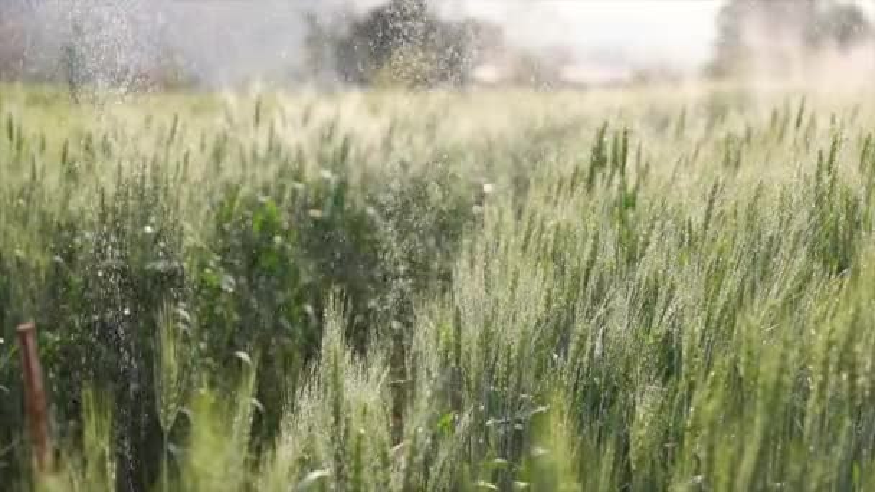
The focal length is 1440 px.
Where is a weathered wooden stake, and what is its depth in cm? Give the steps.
Position in the image: (35, 397)
Edges: (26, 324), (45, 471)
Apparent span = √((45 - 26)² + (471 - 324)²) = 148 px
Real span ≈ 32.0 cm
Depth = focal length × real span / apparent span = 1440 × 32.0 / 148 = 311.4 cm
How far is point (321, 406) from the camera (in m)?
4.086
